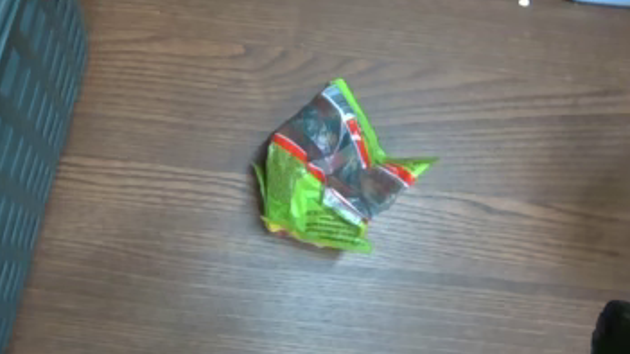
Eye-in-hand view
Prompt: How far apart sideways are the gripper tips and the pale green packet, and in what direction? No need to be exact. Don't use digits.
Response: forty-four millimetres to the right

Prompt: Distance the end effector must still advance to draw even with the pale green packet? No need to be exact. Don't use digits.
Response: three hundred forty-four millimetres

